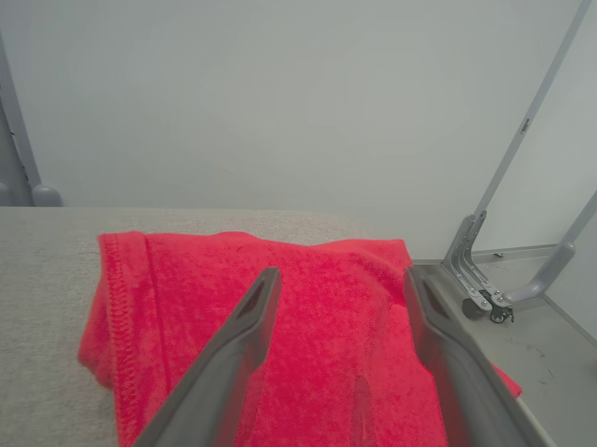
Question: what's the real distance the red garment seen at (x=187, y=298) to the spot at (x=20, y=330)
Report lengths in millimetres.
Answer: 126 mm.

Question: Determine whether the red garment seen at (x=187, y=298) is located at a distance greater than 99 mm from the camera. Write 1 for yes and 0 for no.
Answer: 1

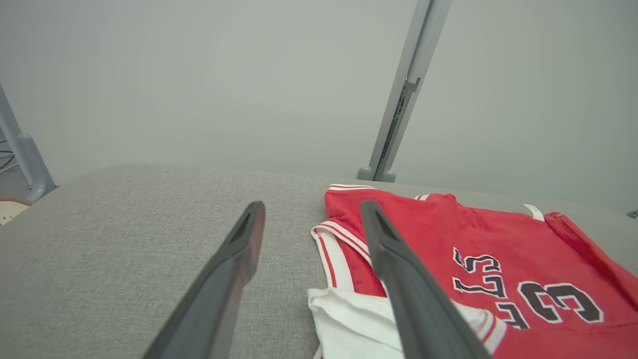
Question: what's the real distance the spot at (x=116, y=295) to the jersey seen at (x=478, y=249)
Report lengths in millimetres.
Answer: 357 mm.

Question: Determine whether the jersey seen at (x=478, y=249) is located at a distance greater than 400 mm from the camera. Write 1 for yes and 0 for no.
Answer: 0

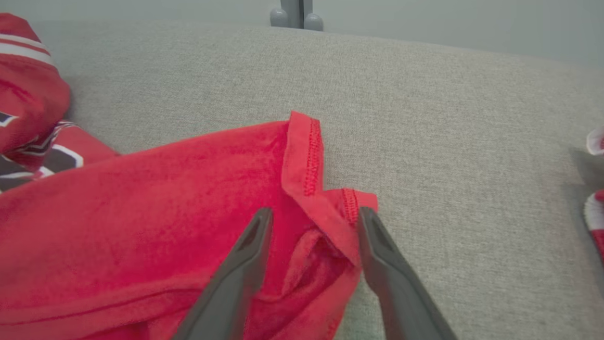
Question: what's the real distance the spot at (x=72, y=151) to the spot at (x=539, y=111)
Report lengths in millimetres.
Answer: 306 mm.

Question: Determine whether the spot at (x=400, y=336) is located at a distance greater than 100 mm from the camera. Write 1 for yes and 0 for no.
Answer: 0

